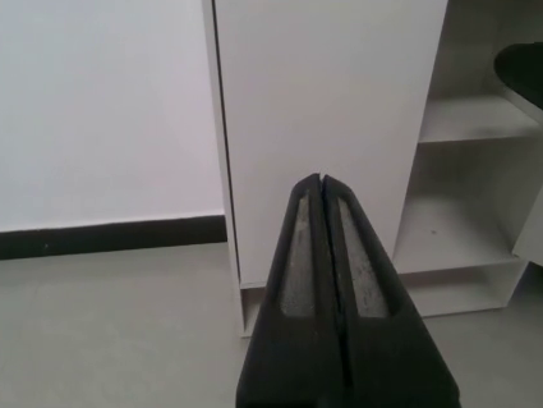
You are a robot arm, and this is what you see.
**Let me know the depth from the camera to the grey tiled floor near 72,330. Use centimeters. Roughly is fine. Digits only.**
71

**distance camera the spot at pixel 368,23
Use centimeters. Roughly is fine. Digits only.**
42

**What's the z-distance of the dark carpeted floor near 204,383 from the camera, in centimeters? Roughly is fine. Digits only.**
No dark carpeted floor in view.

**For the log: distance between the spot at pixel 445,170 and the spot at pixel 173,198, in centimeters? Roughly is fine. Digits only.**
54

